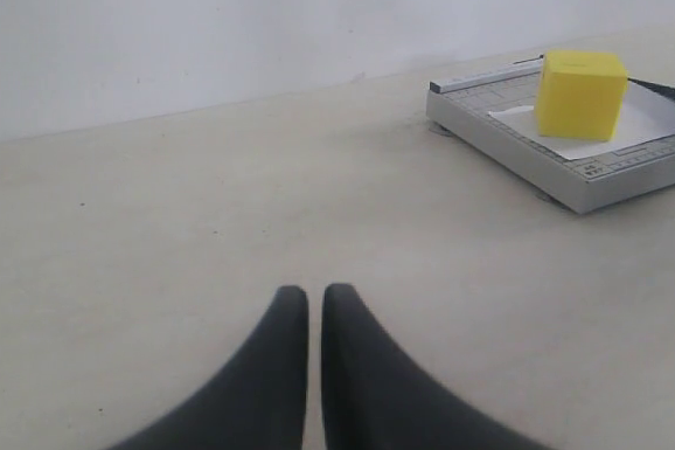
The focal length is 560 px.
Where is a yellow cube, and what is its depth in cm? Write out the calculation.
Location: (582, 83)
Edge pixels: (577, 137), (584, 52)
Apparent size = sqrt((584 - 577)^2 + (137 - 52)^2) = 85 px
Physical size ≈ 8.0 cm
Depth = focal length * physical size / apparent size = 560 * 8.0 / 85 = 52.7 cm
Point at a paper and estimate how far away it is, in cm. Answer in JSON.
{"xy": [652, 116], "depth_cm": 54.2}
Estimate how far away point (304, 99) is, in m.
0.692
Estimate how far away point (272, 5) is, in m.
0.652
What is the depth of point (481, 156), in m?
0.562
